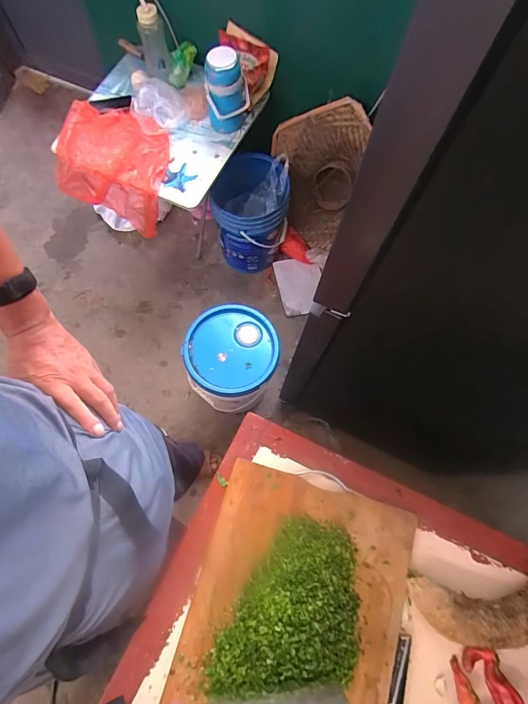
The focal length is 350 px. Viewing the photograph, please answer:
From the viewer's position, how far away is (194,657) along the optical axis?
22.15 inches

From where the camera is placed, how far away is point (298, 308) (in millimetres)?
1630

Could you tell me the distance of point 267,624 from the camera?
560mm

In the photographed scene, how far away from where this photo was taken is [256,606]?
0.58 metres

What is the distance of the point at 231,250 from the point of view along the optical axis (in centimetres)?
165.6

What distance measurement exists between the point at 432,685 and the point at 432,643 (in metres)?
0.06

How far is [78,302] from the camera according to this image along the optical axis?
1.67 meters

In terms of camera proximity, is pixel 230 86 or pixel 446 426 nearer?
pixel 446 426

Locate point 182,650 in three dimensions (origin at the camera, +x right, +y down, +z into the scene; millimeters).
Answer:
(-148, 537, 571)

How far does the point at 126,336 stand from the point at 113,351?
90mm

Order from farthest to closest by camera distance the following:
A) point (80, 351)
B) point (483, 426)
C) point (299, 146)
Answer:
point (299, 146) → point (483, 426) → point (80, 351)

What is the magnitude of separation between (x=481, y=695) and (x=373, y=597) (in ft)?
0.72

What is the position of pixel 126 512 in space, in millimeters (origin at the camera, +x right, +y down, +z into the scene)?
(-159, 186, 376)

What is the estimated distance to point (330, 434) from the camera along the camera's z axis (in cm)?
128.0

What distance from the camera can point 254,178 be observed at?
5.363 ft

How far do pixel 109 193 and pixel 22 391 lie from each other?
121.5 cm

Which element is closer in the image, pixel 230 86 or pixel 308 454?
pixel 308 454

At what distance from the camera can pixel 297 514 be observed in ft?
2.15

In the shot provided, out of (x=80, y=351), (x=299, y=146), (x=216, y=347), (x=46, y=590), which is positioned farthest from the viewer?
(x=299, y=146)

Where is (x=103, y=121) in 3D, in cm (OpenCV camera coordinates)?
(-62.2, -87.2, 139.8)

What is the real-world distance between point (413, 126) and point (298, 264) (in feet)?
4.35

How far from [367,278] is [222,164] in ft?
3.31

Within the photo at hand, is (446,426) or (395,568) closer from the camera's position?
(395,568)
